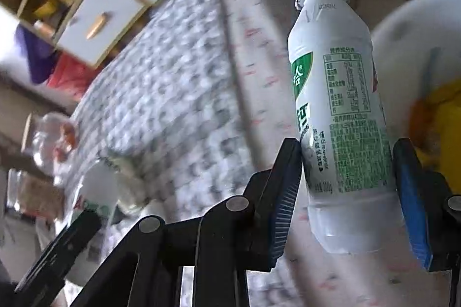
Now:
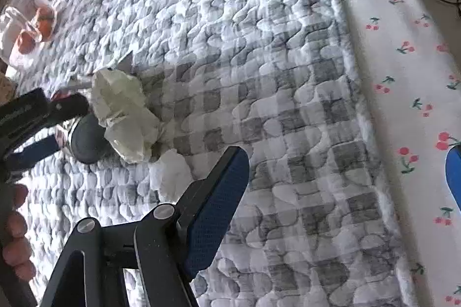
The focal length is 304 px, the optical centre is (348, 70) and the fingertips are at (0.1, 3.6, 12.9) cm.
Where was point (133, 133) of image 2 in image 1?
[127, 197]
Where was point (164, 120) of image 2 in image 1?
[148, 182]
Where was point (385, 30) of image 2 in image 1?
[257, 72]
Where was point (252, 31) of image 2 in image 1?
[182, 103]
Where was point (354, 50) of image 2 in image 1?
[238, 96]
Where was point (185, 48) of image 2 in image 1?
[151, 128]
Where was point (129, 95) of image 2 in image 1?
[124, 172]
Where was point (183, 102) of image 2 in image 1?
[156, 166]
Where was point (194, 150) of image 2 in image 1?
[164, 197]
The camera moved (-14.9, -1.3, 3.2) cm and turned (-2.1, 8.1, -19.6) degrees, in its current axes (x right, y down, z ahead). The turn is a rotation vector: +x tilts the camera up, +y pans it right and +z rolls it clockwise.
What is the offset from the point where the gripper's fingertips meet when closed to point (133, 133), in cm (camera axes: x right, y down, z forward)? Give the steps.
In image 1: (127, 197)
Lens distortion: too large to triangulate
Depth by eye ≈ 16.7 cm
Right of the camera ≈ -14.7 cm
Down from the camera ≈ 4.4 cm
Offset = (right, down, depth) - fingertips = (-14.7, 4.4, 16.7) - (0.1, 3.6, 12.9) = (-14.8, 0.8, 3.8) cm
Would closing now pinch that exact spot? no
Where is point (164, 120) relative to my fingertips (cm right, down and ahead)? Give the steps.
In image 1: (148, 182)
Lens distortion: too large to triangulate
Depth by eye ≈ 21.6 cm
Right of the camera ≈ -15.2 cm
Down from the camera ≈ 4.1 cm
Offset = (right, down, depth) - fingertips = (-15.2, 4.1, 21.6) - (0.1, 3.6, 12.9) = (-15.3, 0.5, 8.7) cm
Would closing now pinch that exact spot? no
